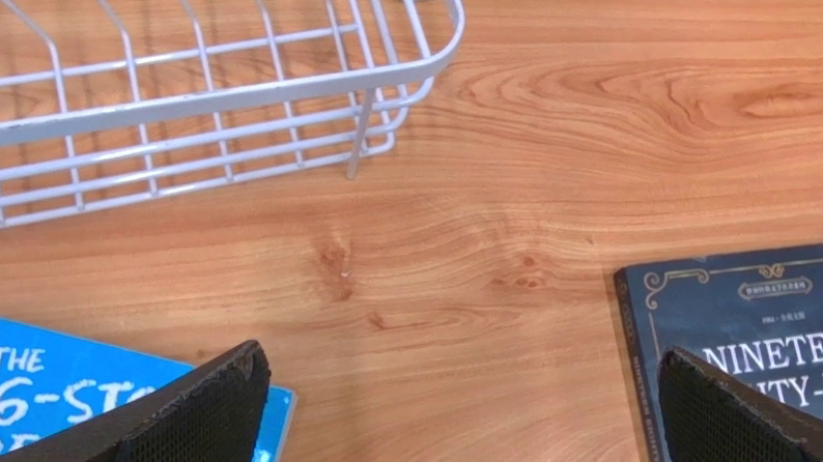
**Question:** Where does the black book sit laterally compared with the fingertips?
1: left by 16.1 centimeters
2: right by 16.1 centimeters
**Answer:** 2

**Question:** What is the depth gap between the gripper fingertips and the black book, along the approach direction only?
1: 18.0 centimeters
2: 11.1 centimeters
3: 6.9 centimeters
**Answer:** 2

